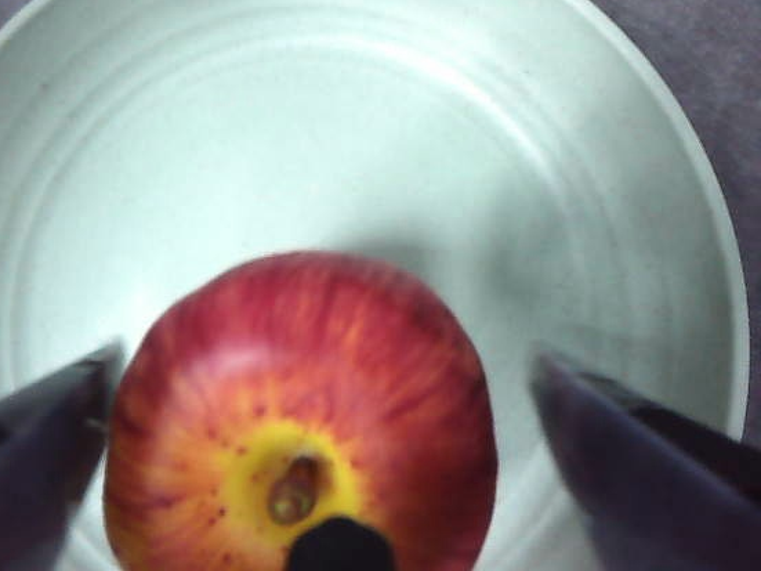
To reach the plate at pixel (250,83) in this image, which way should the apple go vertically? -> up
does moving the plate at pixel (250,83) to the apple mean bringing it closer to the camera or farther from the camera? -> closer
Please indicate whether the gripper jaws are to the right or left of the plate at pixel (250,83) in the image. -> right
